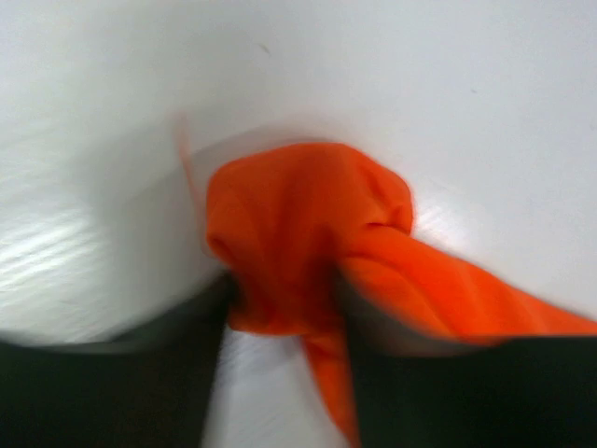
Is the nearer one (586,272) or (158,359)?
(158,359)

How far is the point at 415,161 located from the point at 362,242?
0.189ft

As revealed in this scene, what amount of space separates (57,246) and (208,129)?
6.7 cm

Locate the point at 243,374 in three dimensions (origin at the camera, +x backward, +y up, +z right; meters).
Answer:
(-0.163, -0.066, -0.024)

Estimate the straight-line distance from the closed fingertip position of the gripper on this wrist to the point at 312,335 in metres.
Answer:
0.03

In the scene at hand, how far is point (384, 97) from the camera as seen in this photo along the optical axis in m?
0.16

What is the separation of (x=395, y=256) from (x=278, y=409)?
0.09 meters

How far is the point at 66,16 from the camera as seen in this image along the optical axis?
115 mm

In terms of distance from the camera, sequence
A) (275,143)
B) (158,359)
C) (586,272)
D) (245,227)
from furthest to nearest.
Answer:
(586,272), (275,143), (245,227), (158,359)

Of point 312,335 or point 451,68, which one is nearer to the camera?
point 312,335

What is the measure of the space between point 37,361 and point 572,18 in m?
0.27

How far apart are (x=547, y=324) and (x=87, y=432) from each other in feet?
0.85

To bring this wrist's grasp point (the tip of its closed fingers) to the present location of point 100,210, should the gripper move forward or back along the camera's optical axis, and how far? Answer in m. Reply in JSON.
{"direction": "back", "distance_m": 0.021}

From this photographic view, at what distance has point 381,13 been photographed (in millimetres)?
156

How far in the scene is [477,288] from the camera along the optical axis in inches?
7.68

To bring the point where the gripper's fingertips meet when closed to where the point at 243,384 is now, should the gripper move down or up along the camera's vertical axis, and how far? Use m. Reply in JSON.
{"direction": "down", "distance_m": 0.054}

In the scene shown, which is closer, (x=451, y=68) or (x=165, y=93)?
(x=165, y=93)

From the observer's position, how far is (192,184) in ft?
0.46

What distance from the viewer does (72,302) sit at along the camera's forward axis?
0.429 feet

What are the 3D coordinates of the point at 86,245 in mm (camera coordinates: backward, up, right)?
(-129, -7, -75)

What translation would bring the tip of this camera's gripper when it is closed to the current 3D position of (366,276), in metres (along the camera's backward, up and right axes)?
(-0.001, -0.004, 0.034)

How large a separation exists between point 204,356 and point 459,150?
6.36 inches

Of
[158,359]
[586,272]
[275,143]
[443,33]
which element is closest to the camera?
[158,359]

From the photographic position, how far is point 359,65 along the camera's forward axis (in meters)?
0.16

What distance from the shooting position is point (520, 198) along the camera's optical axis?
0.694 ft

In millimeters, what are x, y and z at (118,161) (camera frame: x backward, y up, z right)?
(-128, 23, -63)

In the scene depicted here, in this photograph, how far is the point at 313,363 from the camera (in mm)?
167
